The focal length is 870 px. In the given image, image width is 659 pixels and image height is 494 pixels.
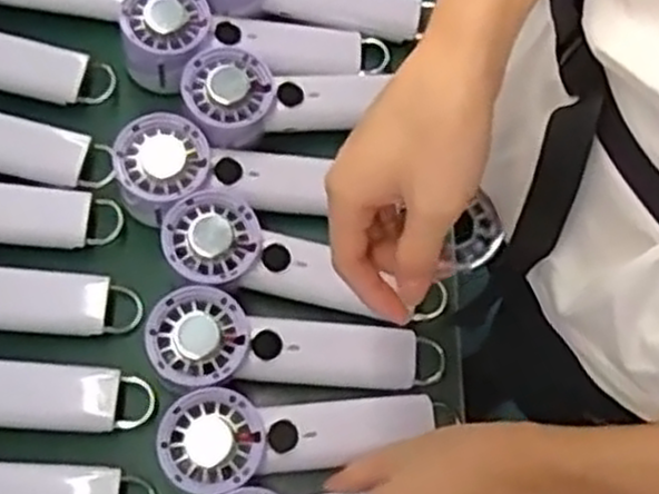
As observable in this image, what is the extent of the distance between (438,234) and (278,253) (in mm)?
214

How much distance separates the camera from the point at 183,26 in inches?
24.30

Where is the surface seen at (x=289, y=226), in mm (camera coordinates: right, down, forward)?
(-27, -15, 608)

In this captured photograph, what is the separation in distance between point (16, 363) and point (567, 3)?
40.8 cm

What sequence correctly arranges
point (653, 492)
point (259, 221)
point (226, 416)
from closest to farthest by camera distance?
1. point (653, 492)
2. point (226, 416)
3. point (259, 221)

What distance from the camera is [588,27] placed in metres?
0.391

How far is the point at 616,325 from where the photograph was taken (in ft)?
1.379

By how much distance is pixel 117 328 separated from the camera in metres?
0.604

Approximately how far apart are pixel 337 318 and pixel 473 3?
276 millimetres

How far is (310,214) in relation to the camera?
0.618 metres

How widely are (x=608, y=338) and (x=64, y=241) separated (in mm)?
377

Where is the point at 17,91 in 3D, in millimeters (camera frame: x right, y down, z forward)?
(-228, -115, 646)

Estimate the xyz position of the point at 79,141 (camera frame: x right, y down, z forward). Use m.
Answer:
(-0.178, -0.076, 0.629)

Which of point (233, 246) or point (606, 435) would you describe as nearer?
point (606, 435)

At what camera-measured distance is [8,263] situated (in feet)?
1.974

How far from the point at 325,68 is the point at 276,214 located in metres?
0.119

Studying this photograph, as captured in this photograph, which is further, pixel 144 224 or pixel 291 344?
pixel 144 224

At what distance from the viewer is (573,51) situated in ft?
1.363

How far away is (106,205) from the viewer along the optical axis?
0.622m

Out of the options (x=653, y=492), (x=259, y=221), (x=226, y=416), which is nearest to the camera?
(x=653, y=492)

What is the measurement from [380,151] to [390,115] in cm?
1.7

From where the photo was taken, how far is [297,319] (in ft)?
1.898

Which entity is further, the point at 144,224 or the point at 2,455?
the point at 144,224
